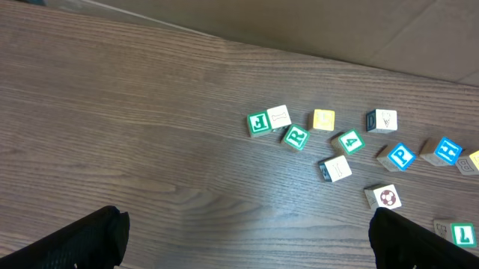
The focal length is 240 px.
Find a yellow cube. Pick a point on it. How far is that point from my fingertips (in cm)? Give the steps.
Where the fingertips would meet: at (237, 220), depth ≈ 9.5 cm
Yellow cube: at (322, 116), depth ≈ 35.6 cm
Ahead = object depth - fingertip depth = 35.6 - 9.5 = 26.1 cm
Right of the fingertips ≈ 12.1 cm
Down from the fingertips ≈ -6.0 cm
Total distance = √(ahead² + right² + down²) = √(26.1² + 12.1² + (-6.0)²) = 29.4 cm
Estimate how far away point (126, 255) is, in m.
0.352
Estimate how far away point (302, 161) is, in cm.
37.5
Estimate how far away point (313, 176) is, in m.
0.371
